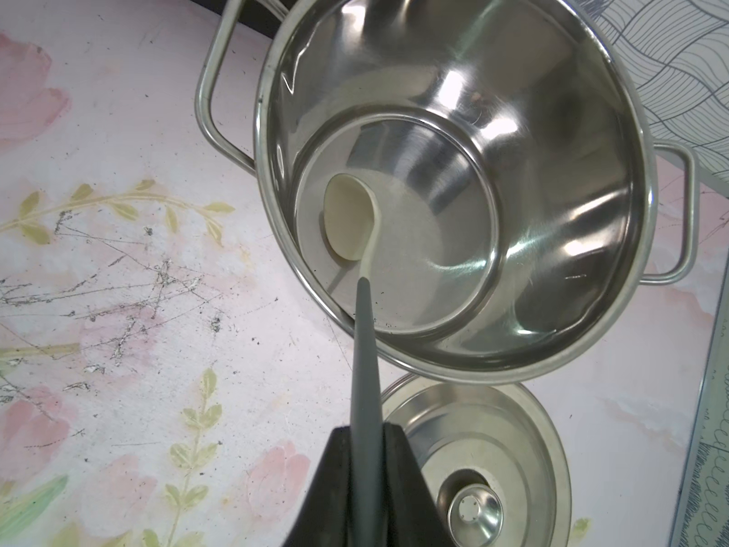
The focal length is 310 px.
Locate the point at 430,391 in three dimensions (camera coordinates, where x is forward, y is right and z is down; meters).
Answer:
(0.332, 0.071, 0.118)

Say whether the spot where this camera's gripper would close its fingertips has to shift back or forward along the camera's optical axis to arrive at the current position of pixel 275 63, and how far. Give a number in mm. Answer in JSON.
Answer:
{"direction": "forward", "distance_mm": 73}

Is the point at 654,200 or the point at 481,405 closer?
the point at 654,200

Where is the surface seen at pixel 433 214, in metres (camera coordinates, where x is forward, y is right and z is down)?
(0.359, 0.081, -0.065)

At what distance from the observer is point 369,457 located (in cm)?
7.8

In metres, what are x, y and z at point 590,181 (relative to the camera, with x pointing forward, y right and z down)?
(0.250, 0.185, -0.070)

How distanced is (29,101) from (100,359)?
0.250 meters

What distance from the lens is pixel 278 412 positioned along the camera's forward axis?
0.311 meters

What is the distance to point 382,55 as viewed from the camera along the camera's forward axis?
268 mm

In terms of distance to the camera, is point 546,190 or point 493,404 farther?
point 493,404

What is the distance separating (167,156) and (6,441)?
0.911ft

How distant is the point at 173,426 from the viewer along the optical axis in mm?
293

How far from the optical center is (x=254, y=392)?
0.308 m

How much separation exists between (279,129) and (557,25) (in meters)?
0.215

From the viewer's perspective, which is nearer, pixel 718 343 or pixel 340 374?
pixel 340 374

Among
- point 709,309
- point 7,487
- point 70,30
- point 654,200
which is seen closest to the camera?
point 654,200

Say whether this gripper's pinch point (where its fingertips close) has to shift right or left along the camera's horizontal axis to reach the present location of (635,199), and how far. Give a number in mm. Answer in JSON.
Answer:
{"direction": "right", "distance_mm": 190}

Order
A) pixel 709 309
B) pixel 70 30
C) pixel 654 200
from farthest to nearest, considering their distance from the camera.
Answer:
pixel 709 309, pixel 70 30, pixel 654 200

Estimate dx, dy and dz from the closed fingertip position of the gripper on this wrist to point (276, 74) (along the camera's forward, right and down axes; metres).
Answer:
(0.075, -0.050, -0.154)

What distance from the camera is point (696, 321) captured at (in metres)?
0.412

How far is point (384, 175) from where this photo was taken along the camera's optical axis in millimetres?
353

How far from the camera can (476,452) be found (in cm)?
32.8

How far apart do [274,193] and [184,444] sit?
26.2 cm

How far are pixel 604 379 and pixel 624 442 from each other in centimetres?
7.2

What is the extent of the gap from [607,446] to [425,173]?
0.374 metres

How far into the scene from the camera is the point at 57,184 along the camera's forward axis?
29.7 cm

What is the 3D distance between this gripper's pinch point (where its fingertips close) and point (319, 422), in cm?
24.4
